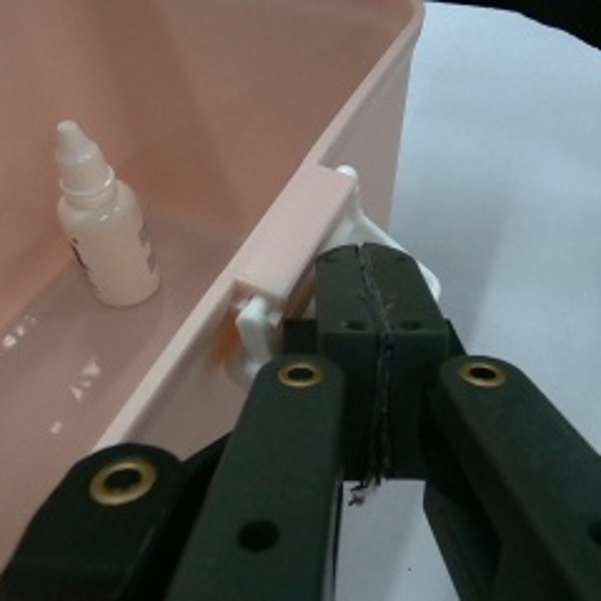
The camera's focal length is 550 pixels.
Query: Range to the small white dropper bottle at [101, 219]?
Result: ~21.1cm
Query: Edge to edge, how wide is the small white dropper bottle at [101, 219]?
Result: ~3.0cm
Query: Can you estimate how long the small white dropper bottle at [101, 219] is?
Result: ~8.0cm
